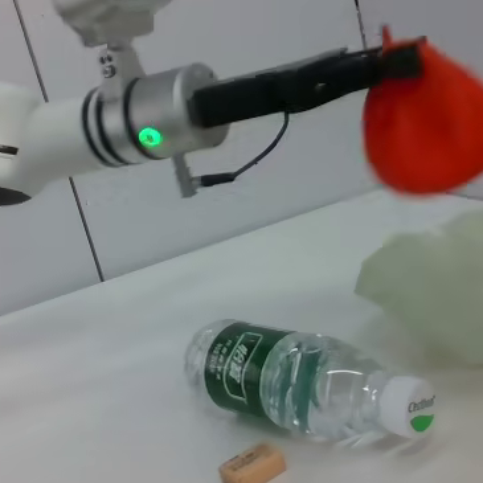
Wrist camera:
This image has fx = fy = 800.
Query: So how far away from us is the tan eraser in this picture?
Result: 45.0 cm
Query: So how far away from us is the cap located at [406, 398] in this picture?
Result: 42.8 cm
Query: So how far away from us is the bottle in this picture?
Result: 46.4 cm
